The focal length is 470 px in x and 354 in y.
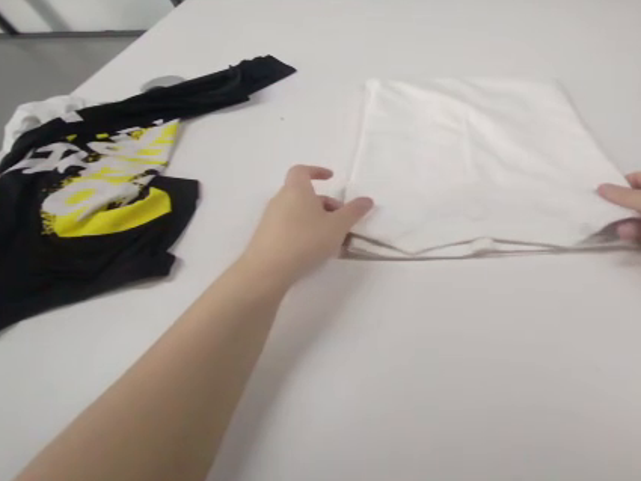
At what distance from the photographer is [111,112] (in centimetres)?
65.2

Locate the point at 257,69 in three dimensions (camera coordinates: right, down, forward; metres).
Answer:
(-0.104, -0.349, 0.701)

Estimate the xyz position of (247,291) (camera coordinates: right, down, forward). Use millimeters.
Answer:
(-47, 41, 382)

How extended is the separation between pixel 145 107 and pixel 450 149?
16.58 inches

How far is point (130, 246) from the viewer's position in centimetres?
53.9

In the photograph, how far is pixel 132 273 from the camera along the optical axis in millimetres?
530

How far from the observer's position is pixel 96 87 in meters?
0.755

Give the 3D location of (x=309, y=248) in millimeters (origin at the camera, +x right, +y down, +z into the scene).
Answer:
(-7, 5, 421)

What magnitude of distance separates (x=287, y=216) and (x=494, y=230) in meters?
0.194

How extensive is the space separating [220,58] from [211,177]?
32.7cm

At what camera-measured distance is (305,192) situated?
45.3 cm

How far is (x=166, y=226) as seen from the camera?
1.810 feet

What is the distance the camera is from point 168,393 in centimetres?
37.4

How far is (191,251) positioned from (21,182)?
22.6 centimetres

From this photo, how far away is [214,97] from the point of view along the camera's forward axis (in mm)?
659

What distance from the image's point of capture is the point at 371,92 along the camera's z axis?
61.2cm
